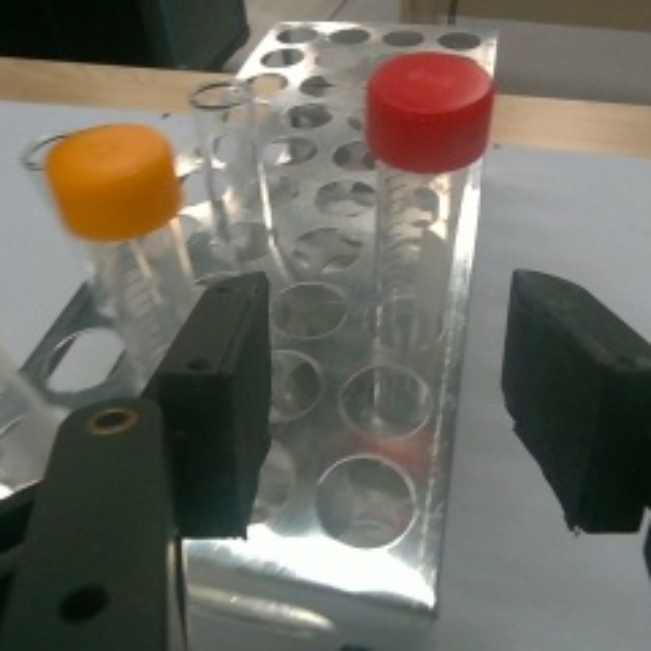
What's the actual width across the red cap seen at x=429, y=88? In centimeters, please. 2.0 cm
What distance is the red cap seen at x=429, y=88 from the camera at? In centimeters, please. 9.5 cm
